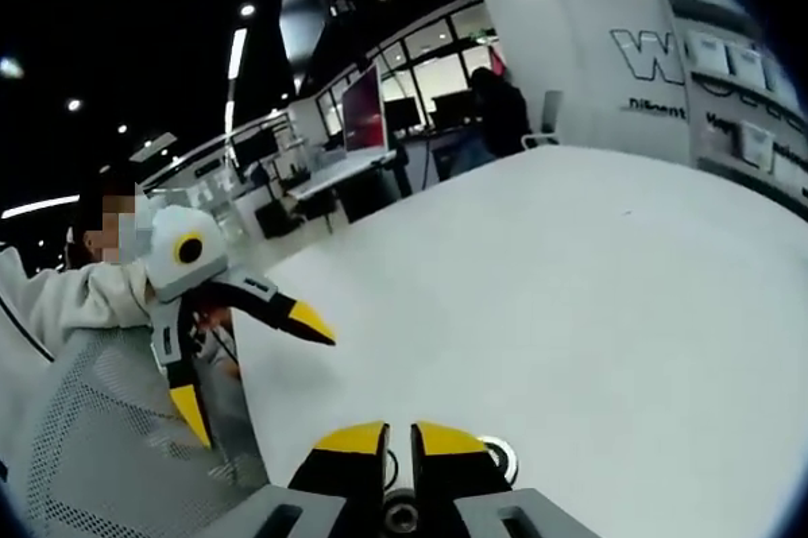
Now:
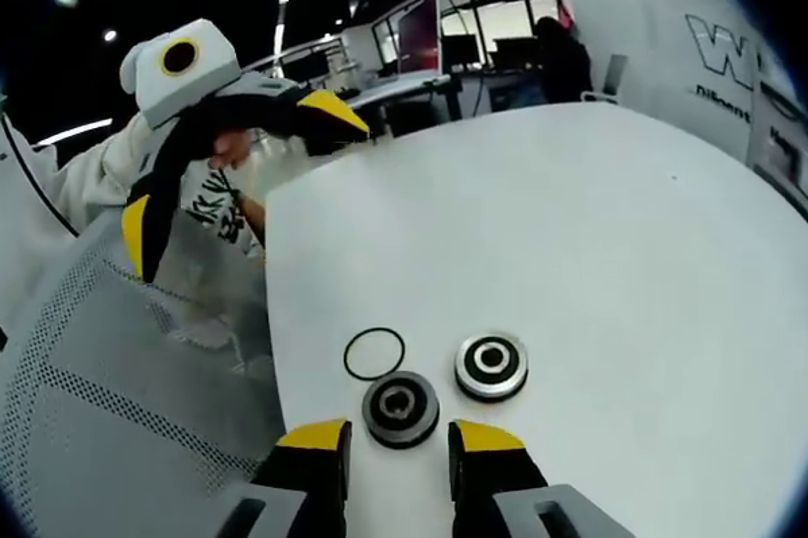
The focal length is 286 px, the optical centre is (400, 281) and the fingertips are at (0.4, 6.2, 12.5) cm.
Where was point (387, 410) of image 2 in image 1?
[394, 526]
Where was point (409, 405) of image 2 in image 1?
[413, 519]
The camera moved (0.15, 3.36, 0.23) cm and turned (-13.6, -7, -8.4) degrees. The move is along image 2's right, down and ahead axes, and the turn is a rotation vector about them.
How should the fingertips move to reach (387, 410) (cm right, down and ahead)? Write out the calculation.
Match in image 1: (394, 526)
Lens distortion: too large to triangulate
Depth by eye ≈ 14.1 cm
Right of the camera ≈ -0.7 cm
Down from the camera ≈ 6.9 cm
From the fingertips = (right, down, depth) − fingertips = (-0.7, 6.9, 14.1) − (0.4, 6.2, 12.5) = (-1.1, 0.7, 1.6) cm
Between the fingers? no
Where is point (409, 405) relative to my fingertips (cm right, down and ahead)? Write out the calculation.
Match in image 1: (413, 519)
Lens distortion: too large to triangulate
Depth by eye ≈ 14.0 cm
Right of the camera ≈ 0.5 cm
Down from the camera ≈ 6.5 cm
From the fingertips = (right, down, depth) − fingertips = (0.5, 6.5, 14.0) − (0.4, 6.2, 12.5) = (0.1, 0.3, 1.5) cm
Between the fingers? maybe
